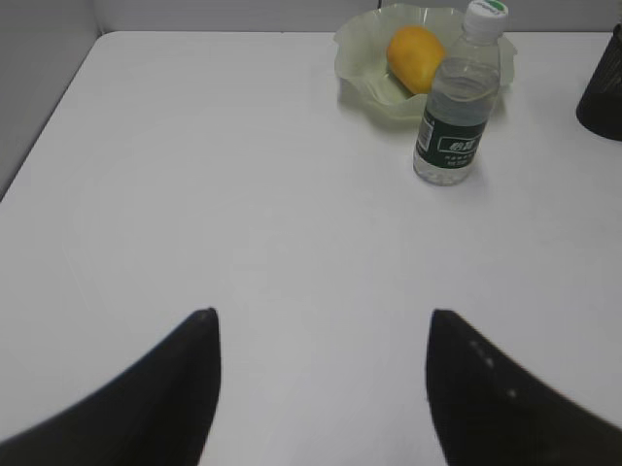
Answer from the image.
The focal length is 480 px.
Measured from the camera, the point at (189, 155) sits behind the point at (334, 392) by 165 mm.
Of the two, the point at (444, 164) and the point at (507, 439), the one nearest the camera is the point at (507, 439).
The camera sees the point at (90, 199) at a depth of 461 mm.
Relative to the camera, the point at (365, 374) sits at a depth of 348 mm.
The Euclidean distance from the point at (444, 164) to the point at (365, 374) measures 215 mm.
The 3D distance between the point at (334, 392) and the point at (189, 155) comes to 290 mm.
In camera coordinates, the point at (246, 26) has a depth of 676 mm.
